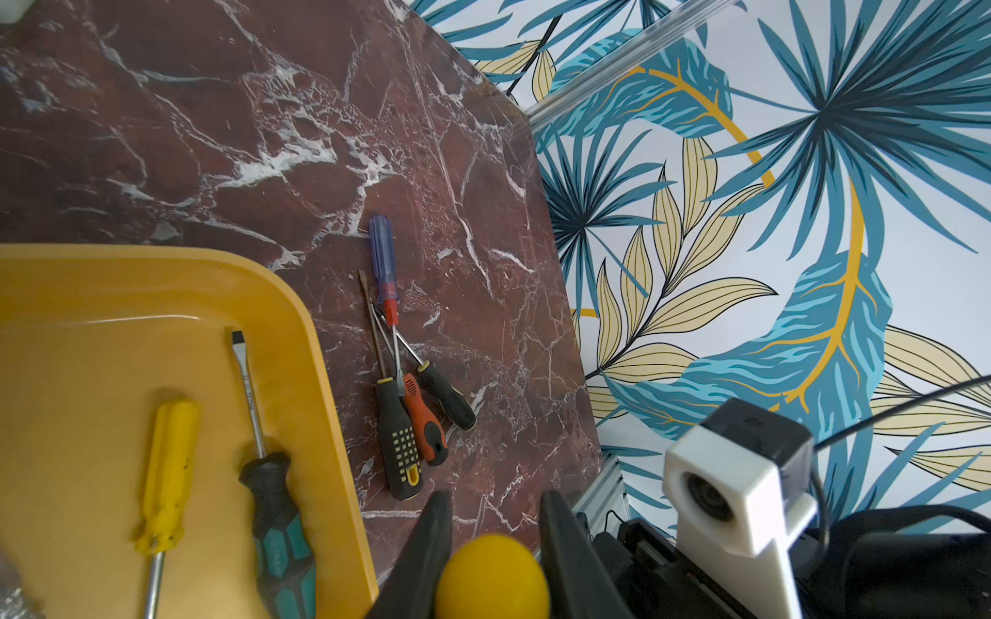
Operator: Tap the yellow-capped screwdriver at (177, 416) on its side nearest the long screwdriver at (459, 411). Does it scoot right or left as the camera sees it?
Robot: left
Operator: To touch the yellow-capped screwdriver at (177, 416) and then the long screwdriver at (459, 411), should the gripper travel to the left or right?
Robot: right
